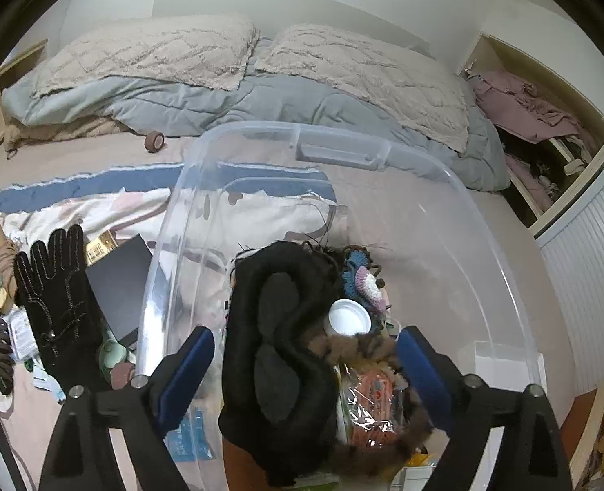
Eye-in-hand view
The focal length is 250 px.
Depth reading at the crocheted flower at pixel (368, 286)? 26.8cm
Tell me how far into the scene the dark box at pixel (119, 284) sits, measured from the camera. 22.5cm
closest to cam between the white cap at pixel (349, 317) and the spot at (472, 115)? the white cap at pixel (349, 317)
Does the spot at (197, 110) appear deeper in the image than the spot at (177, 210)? yes
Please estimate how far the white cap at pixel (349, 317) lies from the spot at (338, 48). 66.2cm
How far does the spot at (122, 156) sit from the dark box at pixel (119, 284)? 34.3cm
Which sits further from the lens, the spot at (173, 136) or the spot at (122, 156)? the spot at (173, 136)
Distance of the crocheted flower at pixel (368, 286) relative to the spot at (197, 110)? 49.7cm
